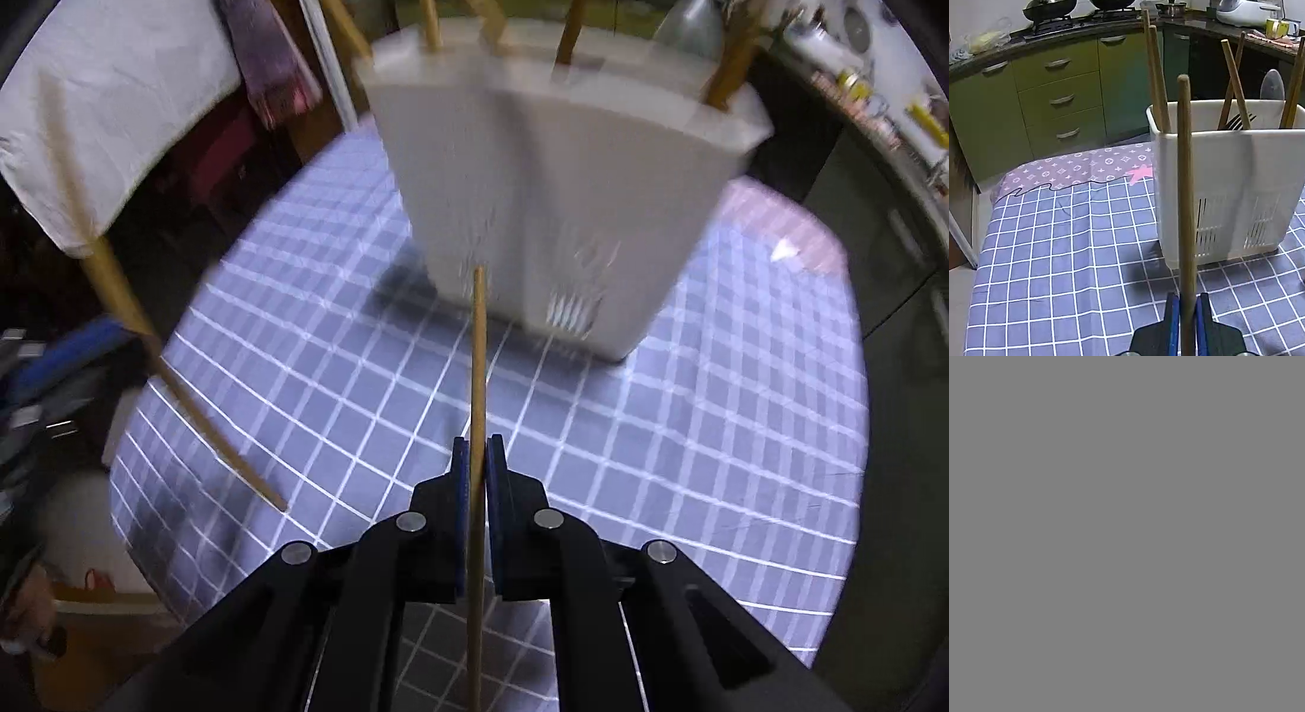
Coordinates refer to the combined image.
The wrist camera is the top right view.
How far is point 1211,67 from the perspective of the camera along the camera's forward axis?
1339 mm

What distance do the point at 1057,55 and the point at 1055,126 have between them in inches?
16.92

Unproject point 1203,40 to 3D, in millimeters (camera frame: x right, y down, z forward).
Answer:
(335, -689, 1318)

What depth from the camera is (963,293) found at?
45.43 inches

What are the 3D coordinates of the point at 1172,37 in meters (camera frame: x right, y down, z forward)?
(0.222, -0.812, 1.561)

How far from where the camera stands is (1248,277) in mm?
277

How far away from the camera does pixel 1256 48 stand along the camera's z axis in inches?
39.64

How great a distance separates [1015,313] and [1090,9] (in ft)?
6.865

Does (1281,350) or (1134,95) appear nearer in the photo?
(1281,350)

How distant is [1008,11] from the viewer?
64.95 inches

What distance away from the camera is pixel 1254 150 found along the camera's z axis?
0.698ft

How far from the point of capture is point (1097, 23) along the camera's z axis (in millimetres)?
1605

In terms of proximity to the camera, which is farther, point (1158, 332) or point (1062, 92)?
point (1062, 92)

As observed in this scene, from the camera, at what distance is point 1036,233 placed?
14.56 inches

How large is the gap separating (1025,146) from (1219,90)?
112.9 cm

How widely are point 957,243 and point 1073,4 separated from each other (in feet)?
4.629

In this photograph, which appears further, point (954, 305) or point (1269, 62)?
point (954, 305)
